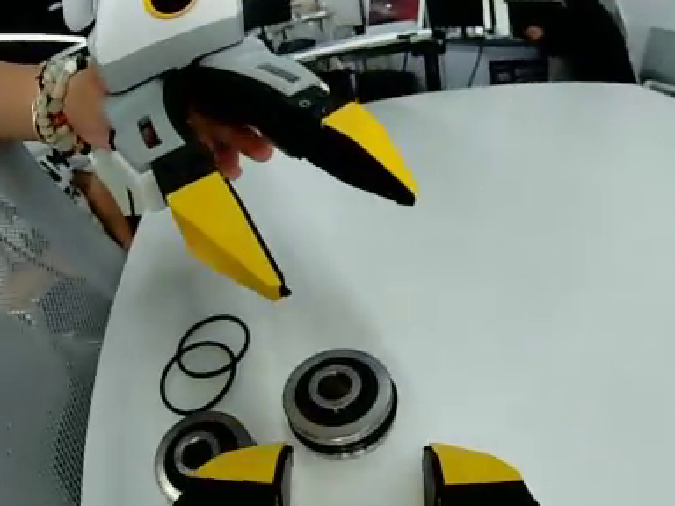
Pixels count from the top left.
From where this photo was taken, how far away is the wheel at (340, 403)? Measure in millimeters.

~123 millimeters

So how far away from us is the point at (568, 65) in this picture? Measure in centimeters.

~161.2 centimeters

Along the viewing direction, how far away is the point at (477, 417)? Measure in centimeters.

~12.8 centimeters

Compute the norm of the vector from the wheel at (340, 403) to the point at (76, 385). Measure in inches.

~7.3 inches

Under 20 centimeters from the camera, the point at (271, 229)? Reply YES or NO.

NO

